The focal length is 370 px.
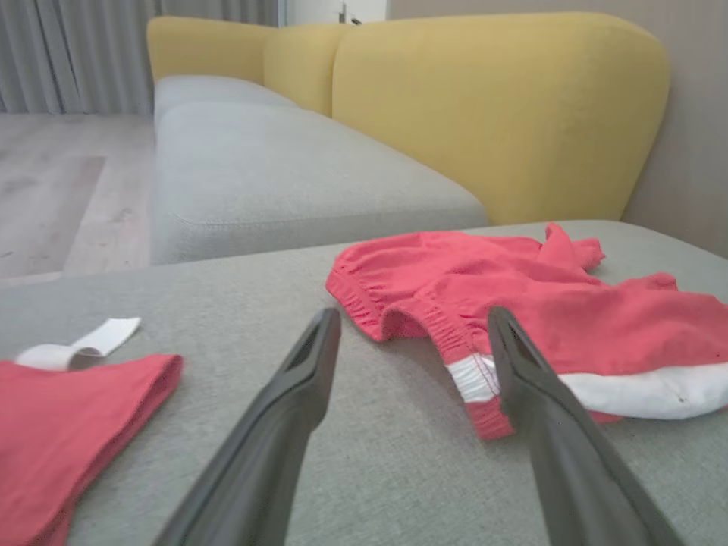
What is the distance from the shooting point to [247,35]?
2.35 m

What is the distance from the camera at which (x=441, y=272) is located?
0.24 meters

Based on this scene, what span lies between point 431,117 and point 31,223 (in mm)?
1248

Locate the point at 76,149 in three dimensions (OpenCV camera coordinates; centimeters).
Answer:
(-144.1, -62.3, 202.4)

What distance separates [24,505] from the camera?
0.13 m

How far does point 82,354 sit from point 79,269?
98.7 centimetres

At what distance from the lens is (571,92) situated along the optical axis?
590mm

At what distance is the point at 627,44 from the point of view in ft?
1.89

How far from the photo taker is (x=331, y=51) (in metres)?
1.46

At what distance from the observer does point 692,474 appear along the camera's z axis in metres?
0.16

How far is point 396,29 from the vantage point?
3.547 ft

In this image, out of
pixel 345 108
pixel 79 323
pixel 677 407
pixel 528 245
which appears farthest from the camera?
pixel 345 108

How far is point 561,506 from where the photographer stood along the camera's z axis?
5.7cm

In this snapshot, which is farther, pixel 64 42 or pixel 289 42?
pixel 64 42

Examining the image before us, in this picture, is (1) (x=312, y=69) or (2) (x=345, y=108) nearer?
(2) (x=345, y=108)

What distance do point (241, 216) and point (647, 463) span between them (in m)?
0.51

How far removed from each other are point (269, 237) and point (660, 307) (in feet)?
1.49

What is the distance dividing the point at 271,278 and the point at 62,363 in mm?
142

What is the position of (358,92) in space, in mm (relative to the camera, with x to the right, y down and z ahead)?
(-16, -605, 1278)

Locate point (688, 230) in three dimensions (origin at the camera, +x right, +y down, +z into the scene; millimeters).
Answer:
(670, -92, 683)

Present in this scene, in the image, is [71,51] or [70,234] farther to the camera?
[71,51]

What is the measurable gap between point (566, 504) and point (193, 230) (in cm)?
53.0

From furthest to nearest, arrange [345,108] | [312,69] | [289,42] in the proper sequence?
[289,42] > [312,69] > [345,108]
